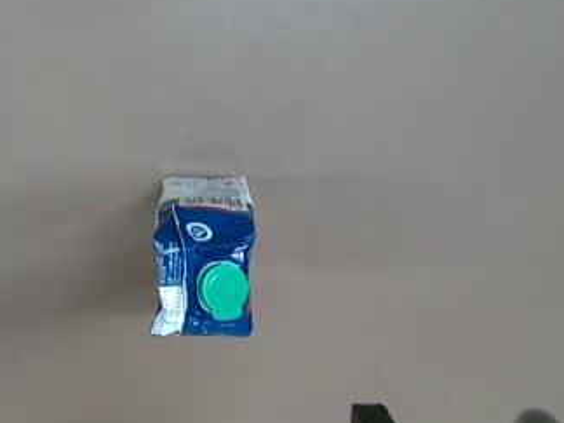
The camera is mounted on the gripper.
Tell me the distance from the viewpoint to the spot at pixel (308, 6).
59.0 cm.
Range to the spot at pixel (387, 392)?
67.7 cm.
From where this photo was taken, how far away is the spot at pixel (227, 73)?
59.4 cm.
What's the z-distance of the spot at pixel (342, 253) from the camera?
64.2 cm.
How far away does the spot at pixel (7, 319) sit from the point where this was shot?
61.6 cm.
